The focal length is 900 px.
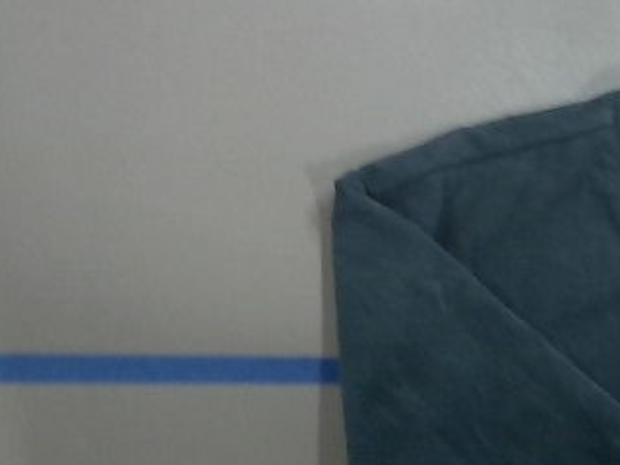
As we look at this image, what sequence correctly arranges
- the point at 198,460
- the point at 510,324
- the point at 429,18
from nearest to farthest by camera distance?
the point at 198,460 < the point at 510,324 < the point at 429,18

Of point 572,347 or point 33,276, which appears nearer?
point 33,276

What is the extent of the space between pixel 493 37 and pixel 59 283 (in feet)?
0.663

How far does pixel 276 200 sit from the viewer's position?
349 mm

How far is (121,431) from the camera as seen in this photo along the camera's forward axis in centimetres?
32.1

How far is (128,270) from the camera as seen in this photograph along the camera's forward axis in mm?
333

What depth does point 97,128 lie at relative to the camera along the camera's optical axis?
1.124 ft

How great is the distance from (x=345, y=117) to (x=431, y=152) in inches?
1.46

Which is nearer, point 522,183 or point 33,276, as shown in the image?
point 33,276

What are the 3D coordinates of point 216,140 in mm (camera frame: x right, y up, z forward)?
(-36, 35, 350)

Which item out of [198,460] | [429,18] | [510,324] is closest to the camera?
[198,460]

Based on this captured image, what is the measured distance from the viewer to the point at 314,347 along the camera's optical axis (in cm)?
33.9

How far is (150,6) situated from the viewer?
35.7 cm

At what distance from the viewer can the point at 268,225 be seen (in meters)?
0.346

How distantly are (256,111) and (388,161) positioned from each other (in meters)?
0.055

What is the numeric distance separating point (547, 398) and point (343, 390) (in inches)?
3.15

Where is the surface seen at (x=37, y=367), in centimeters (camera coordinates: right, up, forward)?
(-9.3, -4.6, 32.1)

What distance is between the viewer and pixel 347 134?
0.360m

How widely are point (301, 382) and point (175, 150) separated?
0.099 meters

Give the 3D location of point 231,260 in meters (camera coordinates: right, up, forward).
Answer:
(-0.029, -0.010, 0.340)

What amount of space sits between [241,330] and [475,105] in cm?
13.5

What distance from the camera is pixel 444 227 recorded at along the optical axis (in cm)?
35.4

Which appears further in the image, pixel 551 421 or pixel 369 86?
pixel 369 86
